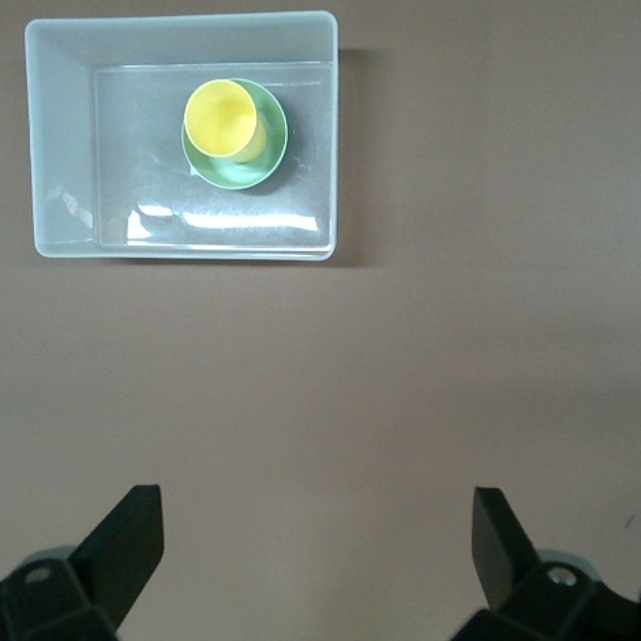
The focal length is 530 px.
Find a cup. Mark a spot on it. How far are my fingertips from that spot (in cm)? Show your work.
Where the fingertips would meet: pixel (317, 519), depth ≈ 16.4 cm
Cup: pixel (224, 123), depth ≈ 55.4 cm
Ahead = object depth − fingertip depth = 55.4 − 16.4 = 39.0 cm
Right of the fingertips ≈ -12.3 cm
Down from the fingertips ≈ -26.9 cm
Straight-line distance = √(ahead² + right² + down²) = √(39.0² + (-12.3)² + (-26.9)²) = 48.9 cm
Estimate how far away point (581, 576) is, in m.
0.104
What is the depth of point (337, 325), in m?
0.639
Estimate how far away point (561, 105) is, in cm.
59.2
